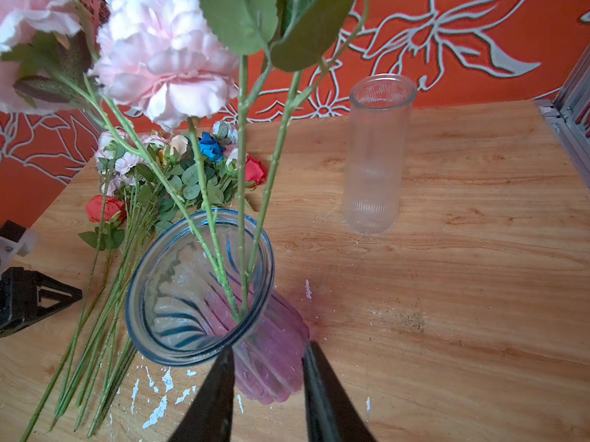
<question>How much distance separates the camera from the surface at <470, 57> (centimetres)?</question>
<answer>50 cm.</answer>
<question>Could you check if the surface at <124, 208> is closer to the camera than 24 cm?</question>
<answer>Nope.</answer>
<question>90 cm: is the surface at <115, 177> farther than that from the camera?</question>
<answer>Nope.</answer>
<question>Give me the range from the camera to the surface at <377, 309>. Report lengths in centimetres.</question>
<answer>34 cm.</answer>
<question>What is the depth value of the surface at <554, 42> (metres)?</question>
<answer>0.47 m.</answer>
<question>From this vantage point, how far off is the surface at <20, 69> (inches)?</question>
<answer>5 in.</answer>
